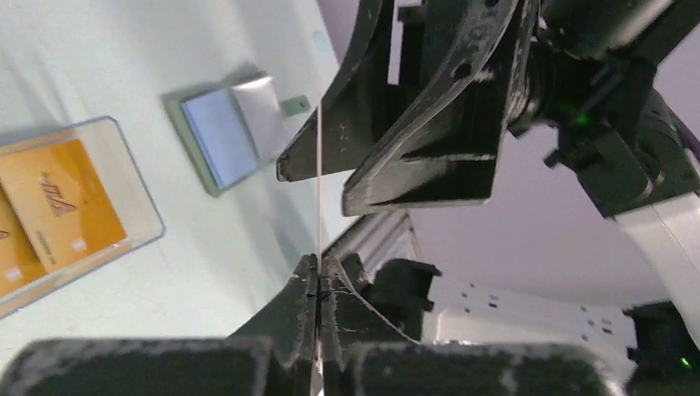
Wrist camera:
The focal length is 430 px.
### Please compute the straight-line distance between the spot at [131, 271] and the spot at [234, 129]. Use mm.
Approx. 190 mm

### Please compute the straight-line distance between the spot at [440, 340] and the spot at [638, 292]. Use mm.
Approx. 445 mm

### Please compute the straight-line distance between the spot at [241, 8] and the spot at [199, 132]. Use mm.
Approx. 195 mm

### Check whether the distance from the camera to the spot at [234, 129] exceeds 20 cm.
Yep

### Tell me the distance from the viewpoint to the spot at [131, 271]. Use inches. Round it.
Approx. 14 in

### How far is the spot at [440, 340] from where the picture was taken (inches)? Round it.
Approx. 18 in

